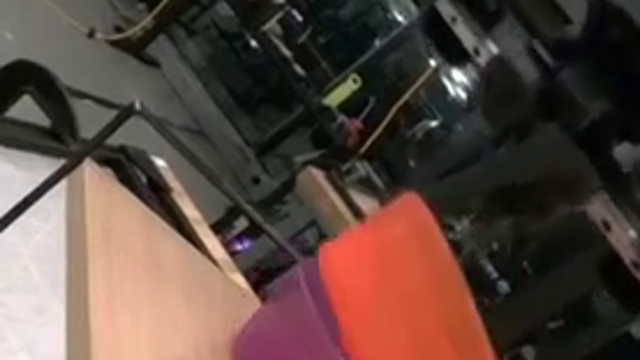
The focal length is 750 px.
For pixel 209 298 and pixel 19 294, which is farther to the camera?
pixel 19 294

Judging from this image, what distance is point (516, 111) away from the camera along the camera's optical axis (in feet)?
1.153

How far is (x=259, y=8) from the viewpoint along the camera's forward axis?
4.065 m

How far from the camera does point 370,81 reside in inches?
156.58

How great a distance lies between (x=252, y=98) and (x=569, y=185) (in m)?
3.781

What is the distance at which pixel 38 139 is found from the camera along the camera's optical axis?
2.027ft

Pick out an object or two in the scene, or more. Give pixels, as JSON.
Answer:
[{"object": "purple bowl", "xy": [287, 349]}]

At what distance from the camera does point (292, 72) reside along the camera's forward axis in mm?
4007

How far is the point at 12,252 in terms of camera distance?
1.617ft

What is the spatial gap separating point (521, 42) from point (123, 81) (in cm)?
374.6

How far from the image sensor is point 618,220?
35.1 cm

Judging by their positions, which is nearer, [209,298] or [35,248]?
[209,298]

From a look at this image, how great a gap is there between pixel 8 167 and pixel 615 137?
16.74 inches

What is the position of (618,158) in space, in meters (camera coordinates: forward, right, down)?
(0.349, 0.121, -0.007)

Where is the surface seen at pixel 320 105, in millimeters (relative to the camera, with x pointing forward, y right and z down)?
(3938, -20, -371)

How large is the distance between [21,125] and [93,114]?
2747 mm

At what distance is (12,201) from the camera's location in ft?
1.762
